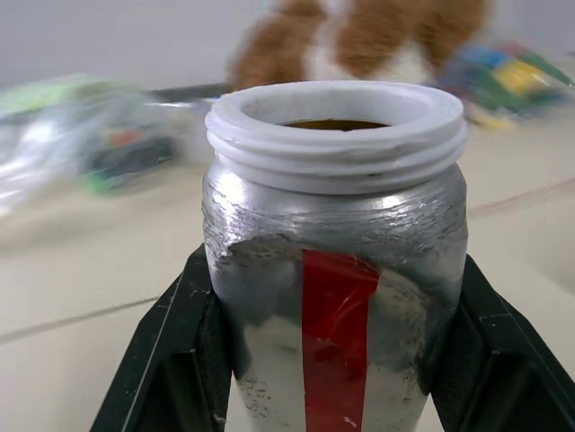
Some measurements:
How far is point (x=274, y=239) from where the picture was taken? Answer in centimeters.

5.5 cm.

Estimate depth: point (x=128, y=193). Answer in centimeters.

27.6 cm.

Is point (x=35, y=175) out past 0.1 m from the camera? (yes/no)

Yes.

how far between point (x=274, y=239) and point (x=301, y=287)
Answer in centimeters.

0.9 cm.

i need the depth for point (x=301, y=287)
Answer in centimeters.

5.7 cm.

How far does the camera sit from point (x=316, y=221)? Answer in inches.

2.1 in.

